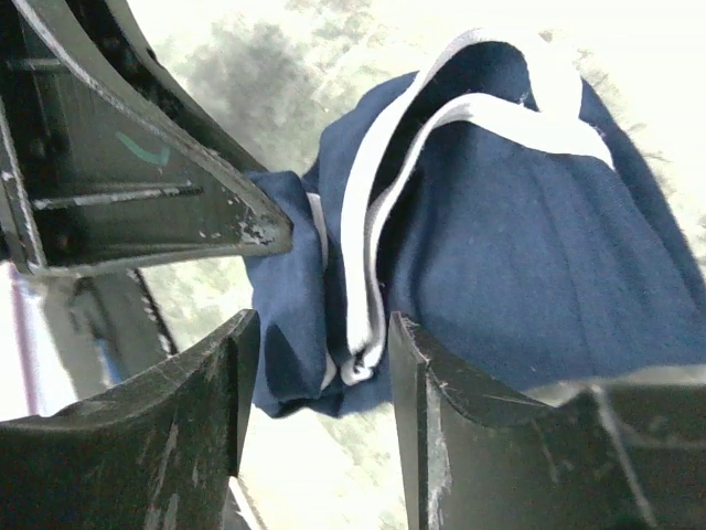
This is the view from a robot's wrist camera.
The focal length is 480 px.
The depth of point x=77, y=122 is 14.0cm.
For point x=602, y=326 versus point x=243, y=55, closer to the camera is point x=602, y=326.
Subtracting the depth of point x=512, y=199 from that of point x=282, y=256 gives 2.9cm.
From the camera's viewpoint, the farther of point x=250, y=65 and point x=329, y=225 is point x=250, y=65.
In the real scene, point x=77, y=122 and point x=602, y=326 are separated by 15.5cm, point to point.
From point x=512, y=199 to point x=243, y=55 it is 14.8cm.
